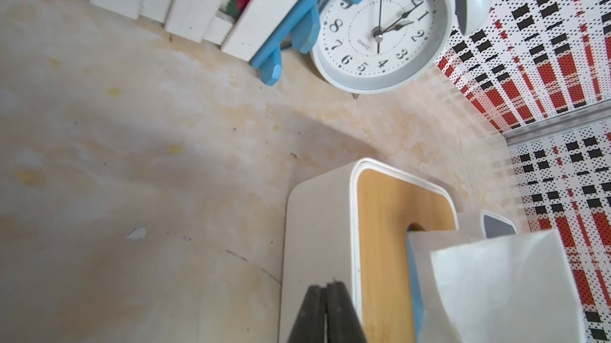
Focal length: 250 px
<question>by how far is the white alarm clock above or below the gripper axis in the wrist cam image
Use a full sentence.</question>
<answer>The up/down offset of the white alarm clock from the tool axis, in the gripper frame, is 76 millimeters up.</answer>
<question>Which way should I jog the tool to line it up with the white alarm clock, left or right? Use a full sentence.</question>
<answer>To grasp the white alarm clock, the jaws have to slide right.</answer>
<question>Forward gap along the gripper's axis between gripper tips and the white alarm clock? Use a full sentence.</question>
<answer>The approach depth from the fingertips to the white alarm clock is about 148 millimeters.</answer>
